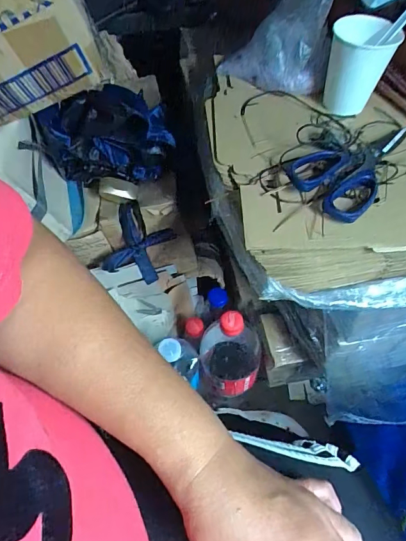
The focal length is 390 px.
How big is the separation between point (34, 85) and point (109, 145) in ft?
0.410

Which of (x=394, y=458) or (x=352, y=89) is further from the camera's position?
(x=394, y=458)

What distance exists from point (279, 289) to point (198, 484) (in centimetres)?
19.7

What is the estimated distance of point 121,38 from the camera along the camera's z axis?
2.391ft

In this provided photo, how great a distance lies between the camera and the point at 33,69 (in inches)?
14.98

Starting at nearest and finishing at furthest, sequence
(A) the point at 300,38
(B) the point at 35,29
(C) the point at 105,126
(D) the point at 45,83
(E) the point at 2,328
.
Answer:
1. (E) the point at 2,328
2. (B) the point at 35,29
3. (D) the point at 45,83
4. (A) the point at 300,38
5. (C) the point at 105,126

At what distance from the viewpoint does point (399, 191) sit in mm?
398

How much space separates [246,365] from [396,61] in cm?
42.8

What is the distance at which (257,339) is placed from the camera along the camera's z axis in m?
0.599

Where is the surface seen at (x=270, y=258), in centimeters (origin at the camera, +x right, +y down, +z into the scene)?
(6.5, -1.1, 37.0)

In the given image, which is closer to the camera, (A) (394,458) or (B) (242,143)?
(B) (242,143)

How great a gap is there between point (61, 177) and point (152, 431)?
430 mm

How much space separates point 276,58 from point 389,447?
0.539 meters

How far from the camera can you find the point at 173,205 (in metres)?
0.521

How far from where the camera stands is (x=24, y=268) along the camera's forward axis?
0.248 m

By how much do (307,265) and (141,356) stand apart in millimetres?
193

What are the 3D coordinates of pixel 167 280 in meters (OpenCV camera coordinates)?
(-0.057, 0.016, 0.621)

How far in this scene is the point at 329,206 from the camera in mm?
382

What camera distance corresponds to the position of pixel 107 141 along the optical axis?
504 mm

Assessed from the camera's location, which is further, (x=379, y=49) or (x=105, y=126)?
(x=105, y=126)

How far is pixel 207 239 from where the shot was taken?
2.056 feet

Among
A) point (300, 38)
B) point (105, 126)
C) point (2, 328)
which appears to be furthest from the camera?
point (105, 126)

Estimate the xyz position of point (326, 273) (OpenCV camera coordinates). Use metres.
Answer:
(0.122, 0.003, 0.379)
